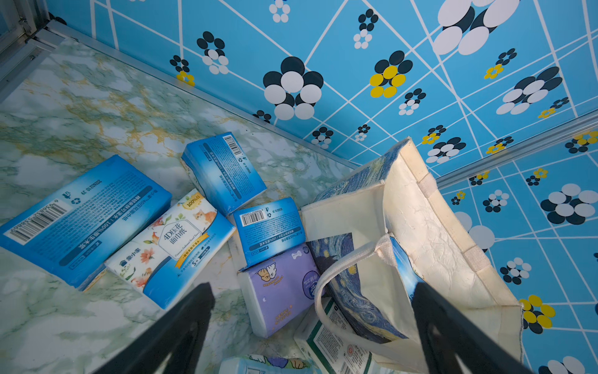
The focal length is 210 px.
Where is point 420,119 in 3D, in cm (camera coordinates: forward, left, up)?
(63.1, -33.5, 15.9)

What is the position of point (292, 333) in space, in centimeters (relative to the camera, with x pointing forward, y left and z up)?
(39.9, 3.1, -28.1)

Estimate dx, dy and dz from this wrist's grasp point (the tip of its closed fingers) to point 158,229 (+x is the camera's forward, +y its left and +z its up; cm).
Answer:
(18.8, 20.5, -1.8)

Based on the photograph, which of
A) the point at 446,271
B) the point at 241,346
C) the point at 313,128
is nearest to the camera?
the point at 241,346

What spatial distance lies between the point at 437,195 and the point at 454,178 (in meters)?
0.591

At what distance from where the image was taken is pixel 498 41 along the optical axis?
451mm

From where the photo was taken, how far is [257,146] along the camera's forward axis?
530 millimetres

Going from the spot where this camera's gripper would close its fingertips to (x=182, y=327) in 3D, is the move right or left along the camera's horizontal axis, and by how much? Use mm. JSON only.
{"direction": "left", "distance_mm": 49}

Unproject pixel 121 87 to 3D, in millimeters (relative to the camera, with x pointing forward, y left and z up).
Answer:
(388, 351, 154)

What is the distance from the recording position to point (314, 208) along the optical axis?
41.3cm

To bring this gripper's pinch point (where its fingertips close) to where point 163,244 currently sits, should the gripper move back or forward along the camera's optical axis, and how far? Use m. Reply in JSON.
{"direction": "forward", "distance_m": 0.183}

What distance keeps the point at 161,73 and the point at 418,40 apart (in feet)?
1.847

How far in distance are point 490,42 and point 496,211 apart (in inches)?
22.10

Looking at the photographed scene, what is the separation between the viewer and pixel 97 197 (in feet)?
0.846

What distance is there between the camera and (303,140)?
2.258ft

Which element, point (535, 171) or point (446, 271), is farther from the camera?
point (535, 171)

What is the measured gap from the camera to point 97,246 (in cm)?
24.2

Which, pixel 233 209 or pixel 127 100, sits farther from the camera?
pixel 127 100

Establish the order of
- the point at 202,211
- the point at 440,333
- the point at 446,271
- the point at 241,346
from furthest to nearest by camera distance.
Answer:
the point at 446,271 → the point at 241,346 → the point at 202,211 → the point at 440,333

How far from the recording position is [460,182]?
2.870 ft

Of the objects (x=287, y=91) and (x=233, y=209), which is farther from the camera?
(x=287, y=91)

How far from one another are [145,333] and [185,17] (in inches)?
19.53

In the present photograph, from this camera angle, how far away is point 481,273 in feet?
1.315

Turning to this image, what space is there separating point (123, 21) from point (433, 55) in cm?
63.6

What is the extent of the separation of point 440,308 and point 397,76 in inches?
21.52

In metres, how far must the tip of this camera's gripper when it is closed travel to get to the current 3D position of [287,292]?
0.308

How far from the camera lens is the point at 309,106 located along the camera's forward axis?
0.579m
